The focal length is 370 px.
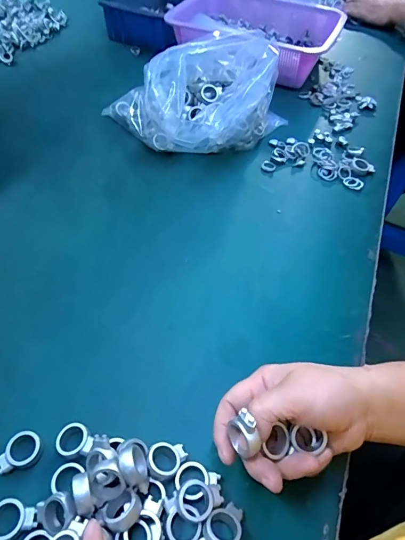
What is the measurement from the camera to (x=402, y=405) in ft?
0.882

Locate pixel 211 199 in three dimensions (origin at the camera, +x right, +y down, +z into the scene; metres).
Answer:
(0.013, -0.096, 0.506)

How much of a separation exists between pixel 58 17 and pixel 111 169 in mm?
539

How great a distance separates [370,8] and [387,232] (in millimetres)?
652

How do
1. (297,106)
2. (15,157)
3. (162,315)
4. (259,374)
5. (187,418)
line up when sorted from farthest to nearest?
(297,106) > (15,157) > (162,315) > (187,418) > (259,374)

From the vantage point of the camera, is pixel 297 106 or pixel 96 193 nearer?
pixel 96 193

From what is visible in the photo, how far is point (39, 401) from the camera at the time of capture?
0.322m

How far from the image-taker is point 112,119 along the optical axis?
613mm

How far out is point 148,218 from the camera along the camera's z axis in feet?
1.536

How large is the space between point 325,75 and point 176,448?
729 mm

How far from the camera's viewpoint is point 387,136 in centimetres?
60.6

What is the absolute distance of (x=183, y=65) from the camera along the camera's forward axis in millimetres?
480

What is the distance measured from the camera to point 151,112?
0.529m

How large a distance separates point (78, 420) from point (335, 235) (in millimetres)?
360

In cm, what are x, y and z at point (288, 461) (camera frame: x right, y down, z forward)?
(6.1, 13.6, 26.5)

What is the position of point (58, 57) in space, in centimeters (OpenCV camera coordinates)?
(-28.9, -42.7, 75.2)

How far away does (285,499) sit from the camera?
0.950 feet

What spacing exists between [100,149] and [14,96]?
0.215 metres

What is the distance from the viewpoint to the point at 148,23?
73.8 cm

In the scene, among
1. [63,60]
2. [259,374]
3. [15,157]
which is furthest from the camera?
[63,60]

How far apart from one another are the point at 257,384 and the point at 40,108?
58.3cm

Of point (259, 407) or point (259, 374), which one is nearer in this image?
point (259, 407)

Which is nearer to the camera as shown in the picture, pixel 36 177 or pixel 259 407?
pixel 259 407
